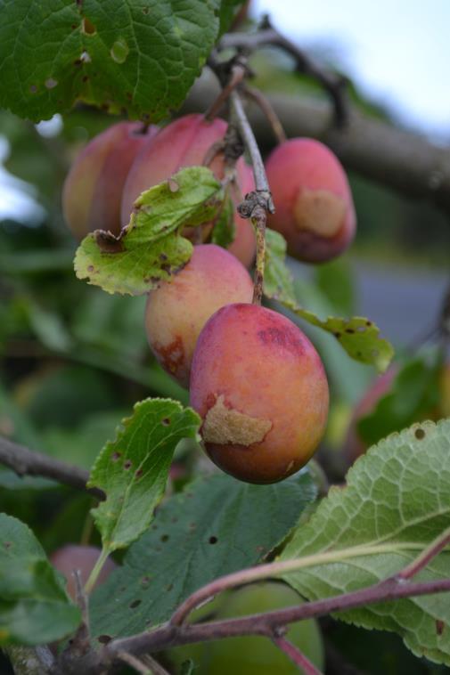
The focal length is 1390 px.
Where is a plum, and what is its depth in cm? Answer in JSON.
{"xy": [257, 393], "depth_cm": 33.8}
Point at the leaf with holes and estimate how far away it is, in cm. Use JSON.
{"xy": [196, 548], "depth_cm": 41.9}
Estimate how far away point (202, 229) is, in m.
0.397
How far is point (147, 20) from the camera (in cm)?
39.3
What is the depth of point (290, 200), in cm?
45.0
